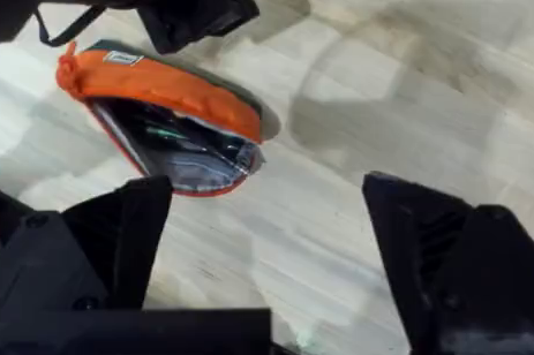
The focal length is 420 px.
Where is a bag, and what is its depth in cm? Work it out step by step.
Position in the image: (183, 151)
Edges: (134, 165), (179, 68)
Span in the image = √((179 - 134)² + (165 - 68)²) = 107 px
Actual span ≈ 10.8 cm
Depth = focal length × actual span / span in the image = 420 × 10.8 / 107 = 42.4 cm
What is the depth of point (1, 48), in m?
0.516
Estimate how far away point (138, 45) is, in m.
0.478
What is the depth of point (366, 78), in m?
0.438
